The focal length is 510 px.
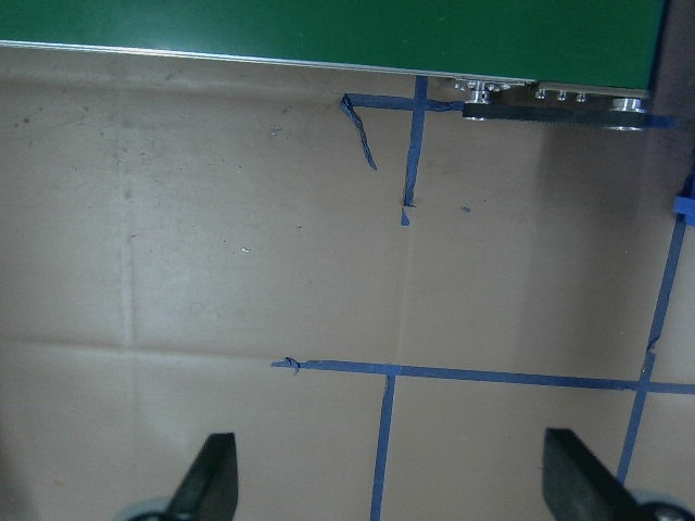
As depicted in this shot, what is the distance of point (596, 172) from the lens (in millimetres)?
433

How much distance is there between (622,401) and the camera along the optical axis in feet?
1.590

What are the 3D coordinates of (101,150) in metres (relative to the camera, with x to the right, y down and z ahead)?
(-0.212, -0.094, 0.432)

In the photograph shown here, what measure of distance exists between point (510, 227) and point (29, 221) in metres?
0.426

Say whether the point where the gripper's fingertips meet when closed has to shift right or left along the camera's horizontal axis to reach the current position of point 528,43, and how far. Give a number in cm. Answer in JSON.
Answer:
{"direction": "right", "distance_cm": 10.9}

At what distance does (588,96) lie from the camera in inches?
13.86

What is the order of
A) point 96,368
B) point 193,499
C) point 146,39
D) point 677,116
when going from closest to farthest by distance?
point 193,499 < point 146,39 < point 677,116 < point 96,368

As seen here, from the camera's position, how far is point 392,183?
1.433 feet

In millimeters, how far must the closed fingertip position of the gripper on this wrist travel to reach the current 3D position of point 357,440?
357

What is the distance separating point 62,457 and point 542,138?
0.548 m

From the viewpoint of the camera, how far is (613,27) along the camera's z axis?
339 millimetres

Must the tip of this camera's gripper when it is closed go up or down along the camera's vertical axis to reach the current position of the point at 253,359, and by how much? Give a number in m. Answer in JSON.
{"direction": "down", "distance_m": 0.036}

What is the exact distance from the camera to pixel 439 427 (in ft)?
1.614

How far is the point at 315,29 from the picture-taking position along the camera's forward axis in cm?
34.1

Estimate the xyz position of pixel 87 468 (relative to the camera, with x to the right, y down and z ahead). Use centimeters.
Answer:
(-26.4, 21.0, 50.7)

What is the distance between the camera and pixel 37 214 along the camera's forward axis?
0.445m

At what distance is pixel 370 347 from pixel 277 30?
0.919 ft

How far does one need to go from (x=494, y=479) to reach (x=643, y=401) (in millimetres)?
162

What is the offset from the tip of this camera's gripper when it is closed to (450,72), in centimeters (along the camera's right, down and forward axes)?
(5.7, -18.7, 18.5)

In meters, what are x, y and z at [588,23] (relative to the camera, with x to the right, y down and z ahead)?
(0.160, -0.160, 0.339)

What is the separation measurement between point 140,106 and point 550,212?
36.1 cm

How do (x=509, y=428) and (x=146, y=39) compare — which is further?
(x=509, y=428)

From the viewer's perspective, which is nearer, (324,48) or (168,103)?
(324,48)

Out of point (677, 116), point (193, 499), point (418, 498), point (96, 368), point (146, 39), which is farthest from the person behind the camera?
point (418, 498)

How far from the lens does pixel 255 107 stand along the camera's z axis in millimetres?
423

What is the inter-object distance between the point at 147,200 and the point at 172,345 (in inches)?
5.40

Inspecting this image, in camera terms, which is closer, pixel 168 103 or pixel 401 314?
pixel 168 103
